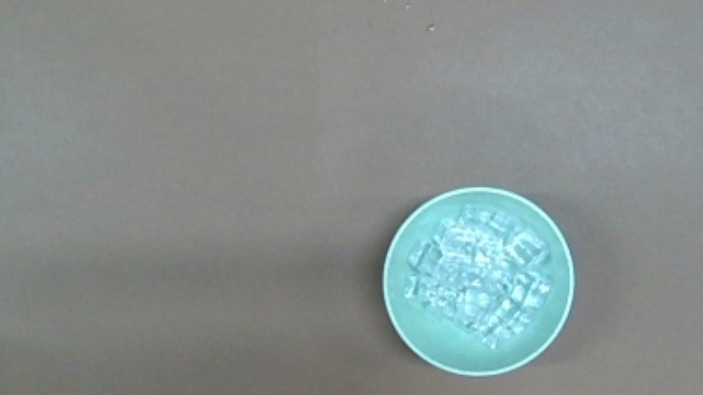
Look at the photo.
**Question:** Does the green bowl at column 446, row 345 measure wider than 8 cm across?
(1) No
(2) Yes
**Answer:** (2) Yes

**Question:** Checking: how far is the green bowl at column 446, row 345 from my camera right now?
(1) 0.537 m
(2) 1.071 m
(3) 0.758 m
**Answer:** (1) 0.537 m

